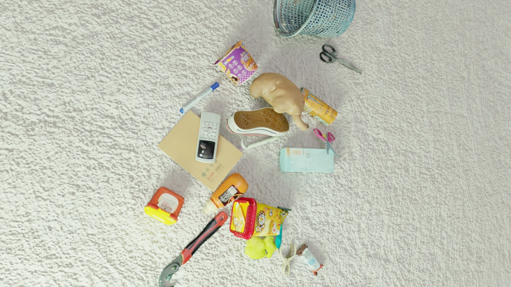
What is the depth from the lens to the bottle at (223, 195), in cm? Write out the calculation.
Edge pixels: (204, 213), (242, 176)
Actual span across the line of sight ~ 15.4 cm
Apparent span = sqrt((242 - 204)**2 + (213 - 176)**2) = 53 px
Focal length ~ 370 px
Distance from the camera = focal length * actual span / apparent span = 370 * 15.4 / 53 = 107.5 cm
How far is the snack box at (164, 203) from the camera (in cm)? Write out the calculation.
Edge pixels: (145, 205), (176, 222)
Actual span across the line of sight ~ 9.6 cm
Apparent span = sqrt((176 - 145)**2 + (222 - 205)**2) = 35 px
Distance from the camera = focal length * actual span / apparent span = 370 * 9.6 / 35 = 101.5 cm
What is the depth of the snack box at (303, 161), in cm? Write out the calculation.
Edge pixels: (279, 159), (334, 160)
Actual span across the line of sight ~ 17.4 cm
Apparent span = sqrt((334 - 279)**2 + (160 - 159)**2) = 55 px
Distance from the camera = focal length * actual span / apparent span = 370 * 17.4 / 55 = 117.1 cm
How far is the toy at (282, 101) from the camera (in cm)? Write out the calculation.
Edge pixels: (249, 86), (308, 126)
Actual span across the line of sight ~ 21.5 cm
Apparent span = sqrt((308 - 249)**2 + (126 - 86)**2) = 71 px
Distance from the camera = focal length * actual span / apparent span = 370 * 21.5 / 71 = 112.0 cm
